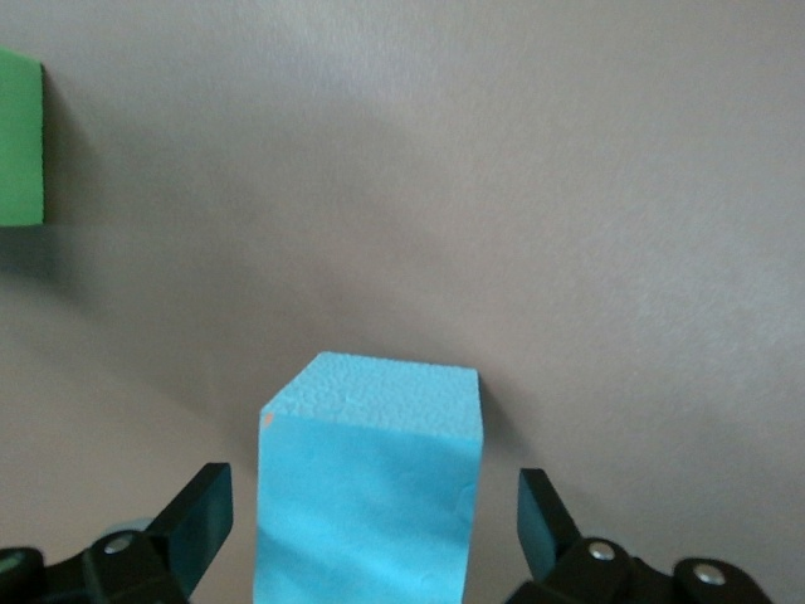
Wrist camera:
how much distance between gripper fingers and the light blue block at pixel <370, 441>
(Unit: cm) Answer: Roughly 5.3 cm
Left/right offset of the green block at pixel <29, 145> with respect to the end effector, in cm? Answer: 12.9 cm left
How far in front of the end effector tip, along its axis, is the green block at pixel <29, 145>, in cm? Answer: Roughly 2.5 cm
